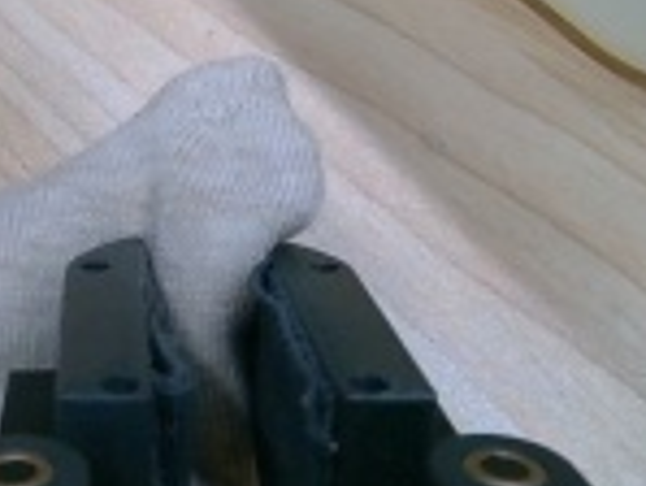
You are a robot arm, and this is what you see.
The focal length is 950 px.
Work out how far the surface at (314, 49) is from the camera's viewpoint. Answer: Estimated at 16.0 cm.
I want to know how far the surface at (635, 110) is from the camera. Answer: Looks like 16.1 cm.
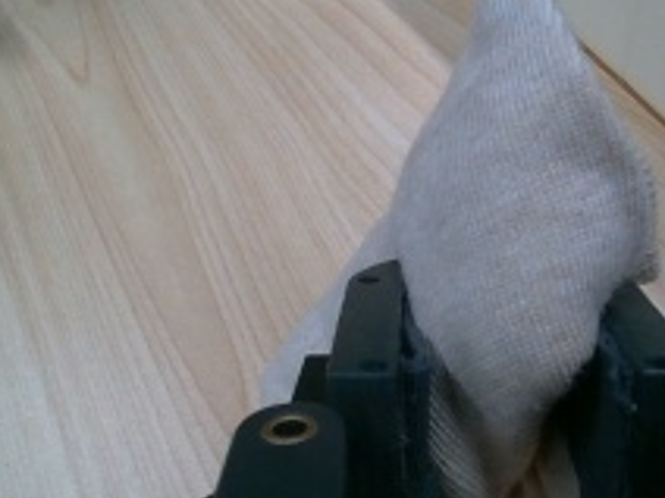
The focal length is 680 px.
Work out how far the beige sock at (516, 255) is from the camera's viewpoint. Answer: Estimated at 7.8 cm.
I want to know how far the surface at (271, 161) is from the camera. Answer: Looks like 21.1 cm.
